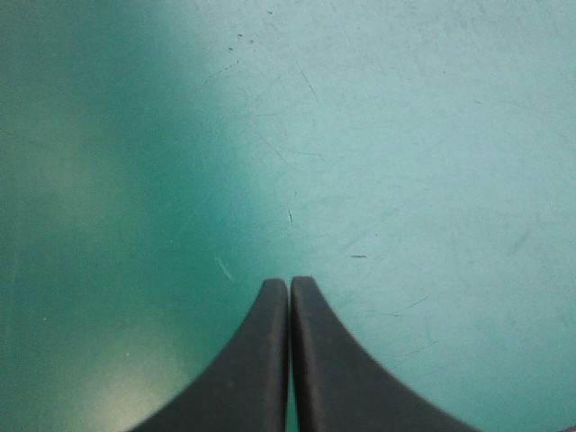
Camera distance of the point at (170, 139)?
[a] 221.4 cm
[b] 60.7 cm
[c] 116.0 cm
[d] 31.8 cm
d

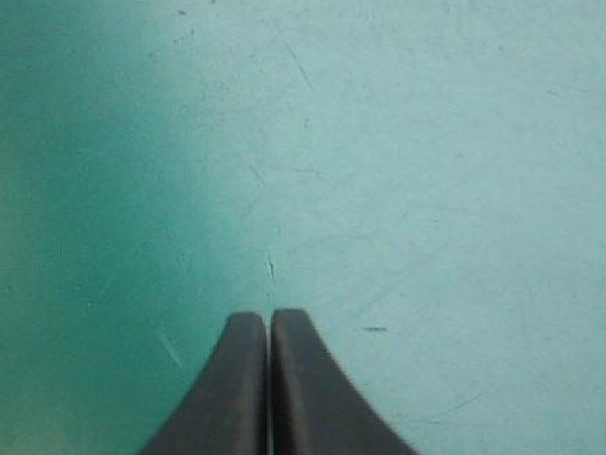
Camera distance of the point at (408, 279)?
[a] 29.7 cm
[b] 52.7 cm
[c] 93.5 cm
a

